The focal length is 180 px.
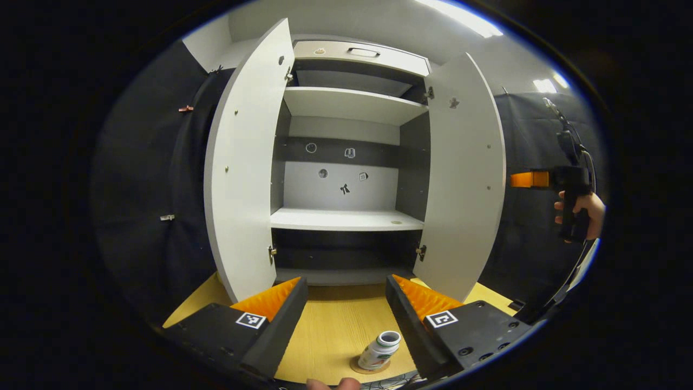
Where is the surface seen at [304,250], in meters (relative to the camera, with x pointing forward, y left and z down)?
(0.778, 0.197, 0.285)

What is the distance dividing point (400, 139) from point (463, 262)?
2.108 feet

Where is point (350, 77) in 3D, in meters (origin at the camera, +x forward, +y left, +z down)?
(0.551, -0.020, -0.565)

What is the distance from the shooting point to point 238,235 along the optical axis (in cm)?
24.5

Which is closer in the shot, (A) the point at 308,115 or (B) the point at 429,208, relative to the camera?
(B) the point at 429,208

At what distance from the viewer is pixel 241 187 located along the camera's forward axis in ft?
0.863

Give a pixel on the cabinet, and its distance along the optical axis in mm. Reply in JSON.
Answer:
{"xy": [346, 162], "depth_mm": 740}

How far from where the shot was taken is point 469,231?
0.327 m

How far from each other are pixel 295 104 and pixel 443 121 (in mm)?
514

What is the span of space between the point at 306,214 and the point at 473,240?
532 millimetres

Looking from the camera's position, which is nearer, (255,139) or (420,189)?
(255,139)

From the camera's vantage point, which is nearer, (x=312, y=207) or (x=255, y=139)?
(x=255, y=139)

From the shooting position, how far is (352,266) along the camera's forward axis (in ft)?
2.197

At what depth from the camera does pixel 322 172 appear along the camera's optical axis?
73.0 cm

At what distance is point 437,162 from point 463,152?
0.115 metres

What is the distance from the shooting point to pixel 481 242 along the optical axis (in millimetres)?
281

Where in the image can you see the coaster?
[360,370]

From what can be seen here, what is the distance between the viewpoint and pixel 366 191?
773mm

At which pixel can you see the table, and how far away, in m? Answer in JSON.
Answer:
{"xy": [335, 324], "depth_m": 0.398}

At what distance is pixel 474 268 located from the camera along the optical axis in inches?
11.24
